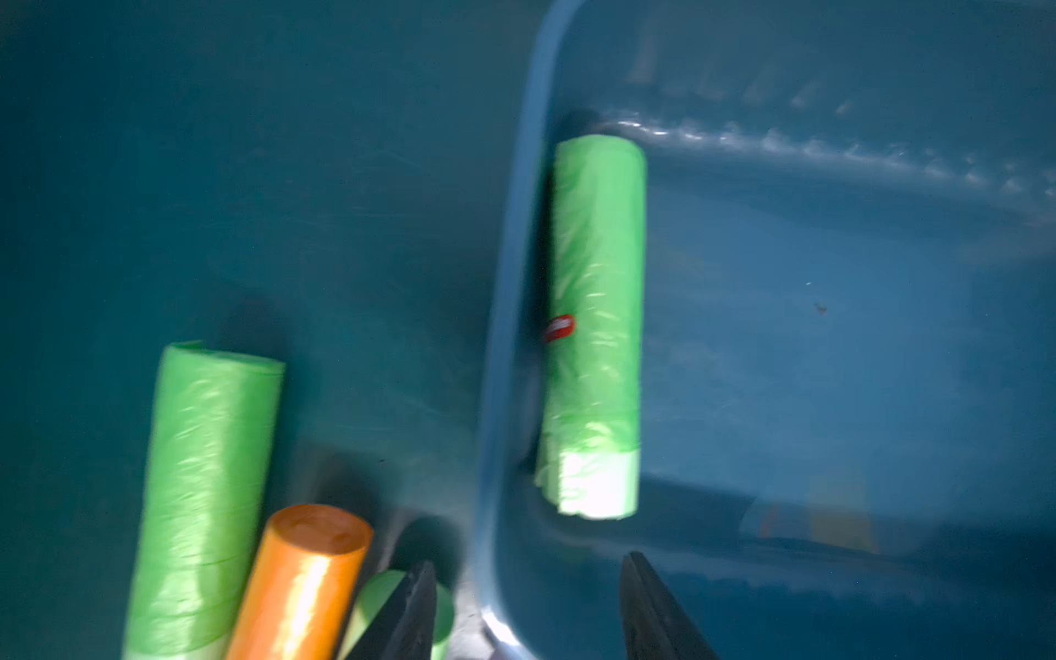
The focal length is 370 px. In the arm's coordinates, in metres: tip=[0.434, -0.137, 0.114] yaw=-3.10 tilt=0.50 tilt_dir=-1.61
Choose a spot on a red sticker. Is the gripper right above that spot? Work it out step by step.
Red sticker: at (562, 326)
Where the gripper would land: (512, 463)
Error right in the picture: about 0.020 m
Error up in the picture: about 0.062 m
Picture right, in the arm's axes = (cos(yaw), sin(yaw)) = (cos(-3.10), sin(-3.10)) = (-0.999, -0.042)
Picture up, in the arm's axes = (-sin(yaw), cos(yaw)) = (0.042, -0.999)
Move = error right * picture right + error up * picture up = 0.020 * (-0.999, -0.042) + 0.062 * (0.042, -0.999) = (-0.017, -0.063) m
New position = tip + move = (0.434, -0.137) + (-0.017, -0.063) = (0.417, -0.200) m
Length of the move = sqrt((-0.017)^2 + (-0.063)^2) = 0.065 m
Lined up (within 0.02 m)? 0.065 >= 0.02, so no
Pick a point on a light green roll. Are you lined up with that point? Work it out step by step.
Light green roll: at (372, 592)
Where the gripper would land: (512, 463)
Error right in the picture: about -0.067 m
Error up in the picture: about -0.052 m
Picture right, in the arm's axes = (cos(yaw), sin(yaw)) = (cos(-3.10), sin(-3.10)) = (-0.999, -0.042)
Picture up, in the arm's axes = (-sin(yaw), cos(yaw)) = (0.042, -0.999)
Move = error right * picture right + error up * picture up = -0.067 * (-0.999, -0.042) + (-0.052) * (0.042, -0.999) = (0.065, 0.055) m
New position = tip + move = (0.434, -0.137) + (0.065, 0.055) = (0.499, -0.082) m
Length of the move = sqrt(0.065^2 + 0.055^2) = 0.085 m
Lined up (within 0.02 m)? 0.085 >= 0.02, so no
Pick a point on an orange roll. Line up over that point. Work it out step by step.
Orange roll: at (317, 539)
Where the gripper would land: (512, 463)
Error right in the picture: about -0.088 m
Error up in the picture: about -0.025 m
Picture right, in the arm's axes = (cos(yaw), sin(yaw)) = (cos(-3.10), sin(-3.10)) = (-0.999, -0.042)
Picture up, in the arm's axes = (-sin(yaw), cos(yaw)) = (0.042, -0.999)
Move = error right * picture right + error up * picture up = -0.088 * (-0.999, -0.042) + (-0.025) * (0.042, -0.999) = (0.087, 0.029) m
New position = tip + move = (0.434, -0.137) + (0.087, 0.029) = (0.521, -0.108) m
Length of the move = sqrt(0.087^2 + 0.029^2) = 0.092 m
Lined up before the move (within 0.02 m)? 0.092 >= 0.02, so no
